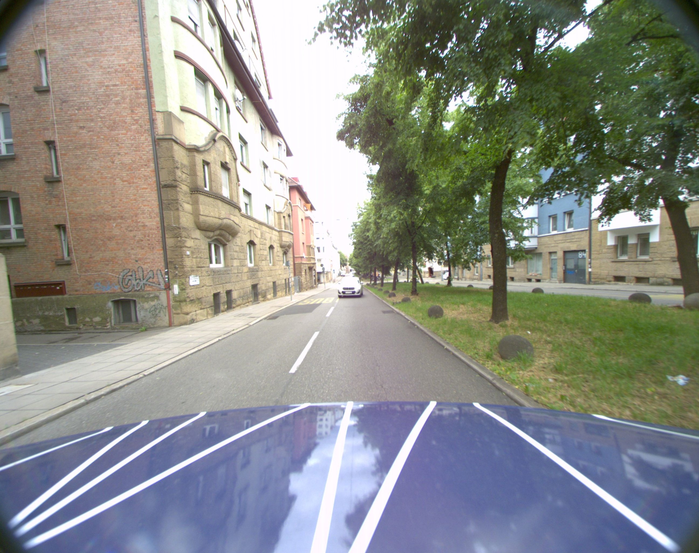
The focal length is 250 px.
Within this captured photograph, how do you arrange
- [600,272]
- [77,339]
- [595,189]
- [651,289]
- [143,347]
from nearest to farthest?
1. [595,189]
2. [143,347]
3. [77,339]
4. [651,289]
5. [600,272]

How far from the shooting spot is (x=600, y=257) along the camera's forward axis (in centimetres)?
1819

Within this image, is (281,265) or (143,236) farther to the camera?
(281,265)

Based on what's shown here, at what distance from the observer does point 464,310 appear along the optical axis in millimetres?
8752

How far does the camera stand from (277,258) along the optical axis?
69.7 feet

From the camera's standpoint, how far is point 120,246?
30.5 ft

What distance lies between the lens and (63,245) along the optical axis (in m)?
9.61

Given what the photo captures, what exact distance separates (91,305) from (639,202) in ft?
58.2

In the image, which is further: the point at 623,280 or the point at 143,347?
the point at 623,280

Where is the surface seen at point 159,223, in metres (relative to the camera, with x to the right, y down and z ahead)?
(-7.14, -2.05, 9.16)

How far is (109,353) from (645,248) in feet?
90.7

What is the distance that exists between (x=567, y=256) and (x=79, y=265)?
31.4m

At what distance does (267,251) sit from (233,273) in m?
5.88

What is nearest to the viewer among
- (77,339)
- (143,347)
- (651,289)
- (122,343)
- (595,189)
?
(595,189)

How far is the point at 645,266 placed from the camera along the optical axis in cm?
1549

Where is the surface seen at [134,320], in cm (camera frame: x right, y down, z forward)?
(-854, 161, 971)

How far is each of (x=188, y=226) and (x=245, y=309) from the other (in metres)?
6.06

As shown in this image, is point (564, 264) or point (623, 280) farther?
point (564, 264)

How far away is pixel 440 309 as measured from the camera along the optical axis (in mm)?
9587

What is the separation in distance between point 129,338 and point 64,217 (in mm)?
5283

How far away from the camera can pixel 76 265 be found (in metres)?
9.33

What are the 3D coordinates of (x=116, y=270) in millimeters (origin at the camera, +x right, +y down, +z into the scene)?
(-8951, -323, 9353)

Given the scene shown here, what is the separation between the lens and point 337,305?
14.6m
